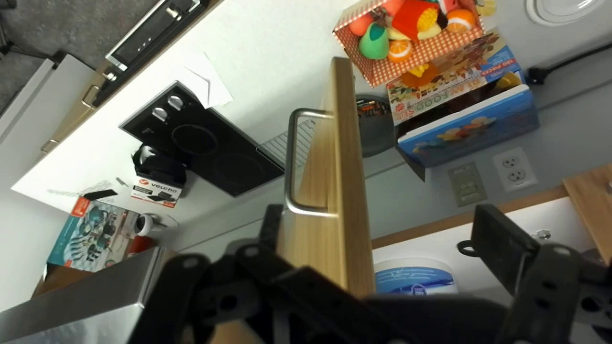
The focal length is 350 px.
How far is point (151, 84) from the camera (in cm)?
98.1
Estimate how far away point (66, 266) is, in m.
1.303
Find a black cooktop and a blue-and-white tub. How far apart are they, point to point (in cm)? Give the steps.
Black cooktop: pixel (205, 138), depth ≈ 114.1 cm
Blue-and-white tub: pixel (413, 277), depth ≈ 57.2 cm
Gap in the image plane ≈ 57.9 cm
Depth gap = 114.1 - 57.2 = 56.9 cm
Distance = sqrt(gap in the image plane^2 + depth gap^2) = sqrt(57.9^2 + 56.9^2) = 81.2 cm
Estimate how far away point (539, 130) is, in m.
0.854
